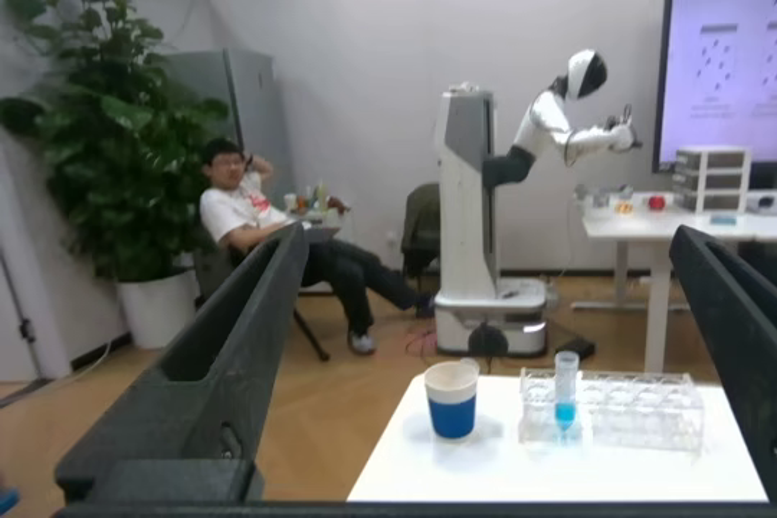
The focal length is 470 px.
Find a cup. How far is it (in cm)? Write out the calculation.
Position in the image: (452, 376)
Opposite edges: (451, 361), (451, 438)
Span in pixels = 438 − 361 = 77 px
True span ≈ 10.5 cm
Distance from the camera = focal length × true span ÷ span in pixels = 470 × 10.5 ÷ 77 = 64.1 cm
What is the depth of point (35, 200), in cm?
230.3
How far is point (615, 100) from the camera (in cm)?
320.3
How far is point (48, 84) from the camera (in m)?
2.326
